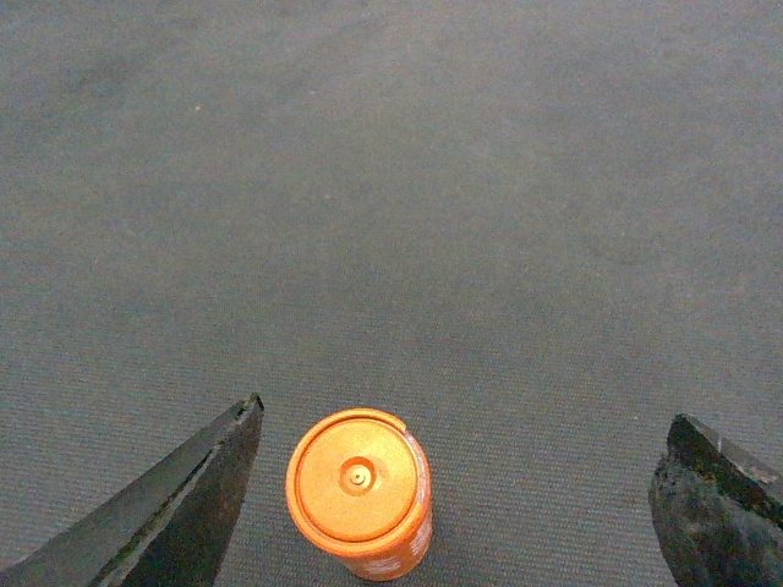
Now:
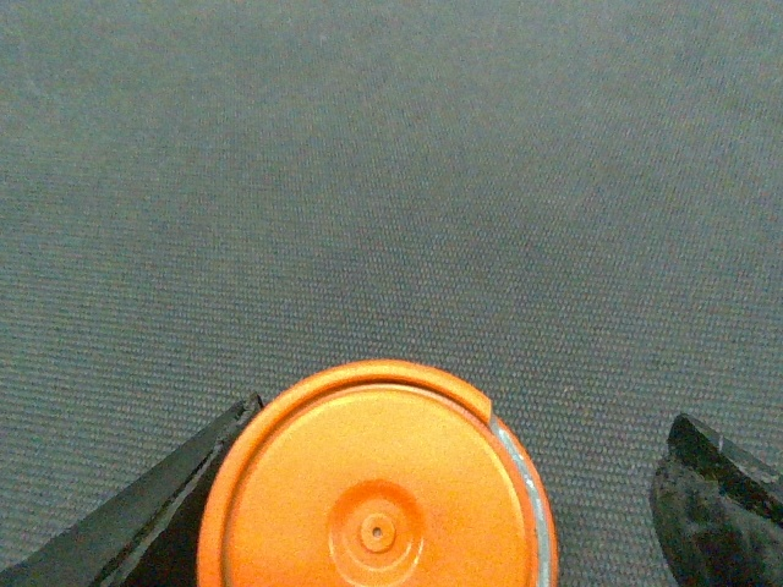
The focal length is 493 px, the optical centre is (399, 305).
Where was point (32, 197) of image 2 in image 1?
[130, 307]
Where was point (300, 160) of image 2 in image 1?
[311, 285]
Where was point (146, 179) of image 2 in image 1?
[207, 296]
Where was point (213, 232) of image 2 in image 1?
[254, 334]
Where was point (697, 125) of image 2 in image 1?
[571, 264]
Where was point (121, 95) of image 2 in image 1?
[188, 235]
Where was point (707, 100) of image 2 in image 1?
[579, 247]
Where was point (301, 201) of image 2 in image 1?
[312, 313]
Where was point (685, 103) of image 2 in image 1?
[565, 249]
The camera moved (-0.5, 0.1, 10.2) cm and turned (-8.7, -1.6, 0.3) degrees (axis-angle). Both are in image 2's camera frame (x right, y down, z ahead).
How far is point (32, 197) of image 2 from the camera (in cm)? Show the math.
In image 1: (130, 307)
Lens distortion: small
Corrected for the turn = (130, 307) rotated by (8.7, 1.6, -0.3) degrees = (145, 234)
Shift in x = 145 - 32 = 113 px
Pixels from centre = 145 - 399 = -254 px
Depth = (focal length * move right - pixels from centre * move ahead) / shift = (493 * (-0.5) - (-254) * 10.2) / 113 = (-246.5 - (-2590.8)) / 113 = 2344.3 / 113 = 20.7 cm
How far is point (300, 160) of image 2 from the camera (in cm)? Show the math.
In image 1: (311, 285)
Lens distortion: small
Corrected for the turn = (311, 285) rotated by (8.7, 1.6, -0.3) degrees = (323, 210)
Shift in y = 210 - 160 = 50 px
Pixels from centre = 210 - 305 = -95 px
Depth = (focal length * move down - pixels from centre * move ahead) / shift = (493 * 0.1 - (-95) * 10.2) / 50 = (49.3 - (-969)) / 50 = 1018.3 / 50 = 20.4 cm
